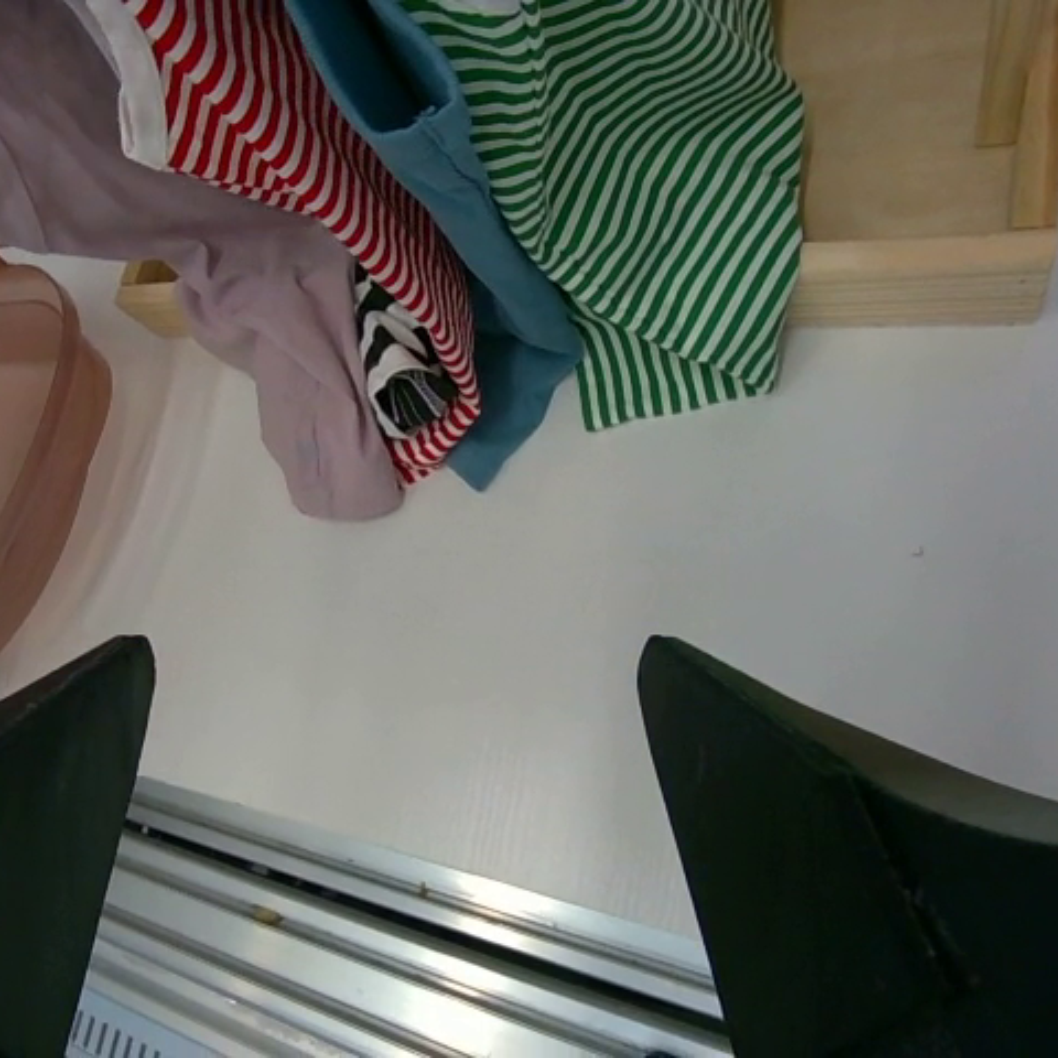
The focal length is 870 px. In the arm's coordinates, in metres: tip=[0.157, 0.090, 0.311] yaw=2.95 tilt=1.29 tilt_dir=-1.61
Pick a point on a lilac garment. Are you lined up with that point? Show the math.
Lilac garment: pixel (9, 78)
Going straight down, the gripper lands at: (709, 792)
Gap right in the picture ~ -0.208 m
Gap up in the picture ~ 0.292 m
Picture right, in the arm's axes = (cos(yaw), sin(yaw)) = (cos(2.95), sin(2.95)) = (-0.982, 0.190)
Picture up, in the arm's axes = (-sin(yaw), cos(yaw)) = (-0.190, -0.982)
Move = gap right * picture right + gap up * picture up = -0.208 * (-0.982, 0.190) + 0.292 * (-0.190, -0.982) = (0.149, -0.326) m
New position = tip + move = (0.157, 0.090) + (0.149, -0.326) = (0.306, -0.236) m
Distance to move = sqrt(0.149**2 + (-0.326)**2) = 0.358 m
Lined up (within 0.02 m)? 0.358 >= 0.02, so no
